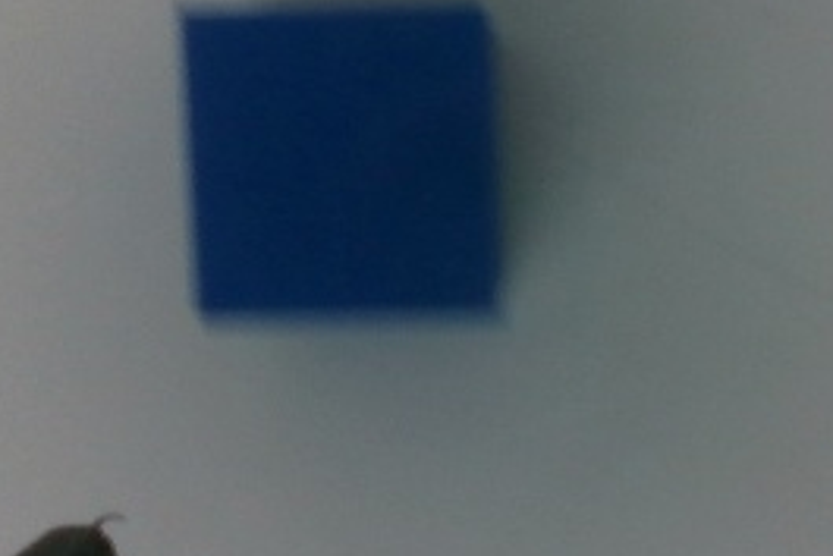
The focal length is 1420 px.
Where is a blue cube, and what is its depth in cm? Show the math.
Position in the image: (344, 161)
Endpoints: (339, 3), (346, 314)
Span in pixels = sqrt((346 - 339)^2 + (314 - 3)^2) = 311 px
True span ≈ 4.9 cm
Distance = focal length * true span / span in pixels = 1420 * 4.9 / 311 = 22.4 cm
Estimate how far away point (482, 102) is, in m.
0.225
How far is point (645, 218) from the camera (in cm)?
27.8
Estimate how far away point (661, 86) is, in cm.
27.5
